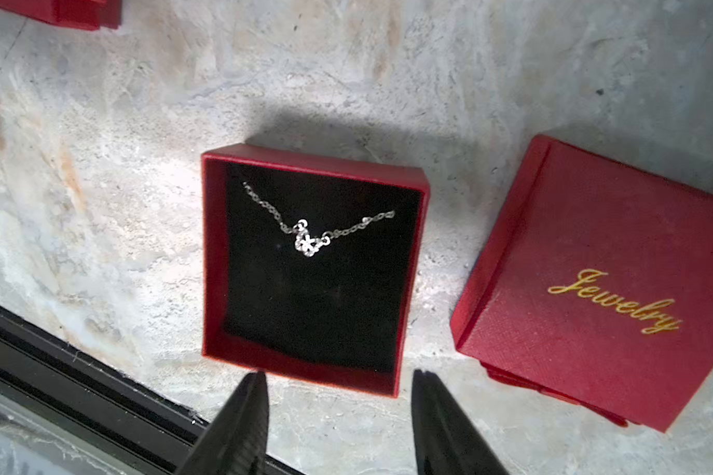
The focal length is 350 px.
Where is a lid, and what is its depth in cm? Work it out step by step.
Position in the image: (623, 284)
Opposite edges: (585, 407), (668, 179)
Apparent size = sqrt((668 - 585)^2 + (407 - 179)^2) = 243 px
Physical size ≈ 8.6 cm
Distance = focal length * physical size / apparent size = 350 * 8.6 / 243 = 12.4 cm
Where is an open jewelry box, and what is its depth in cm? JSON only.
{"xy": [211, 264], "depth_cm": 14.9}
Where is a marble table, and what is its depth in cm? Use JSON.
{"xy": [526, 21], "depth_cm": 12.5}
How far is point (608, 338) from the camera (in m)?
0.128
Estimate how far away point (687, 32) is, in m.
0.119
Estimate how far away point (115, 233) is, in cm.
17.7
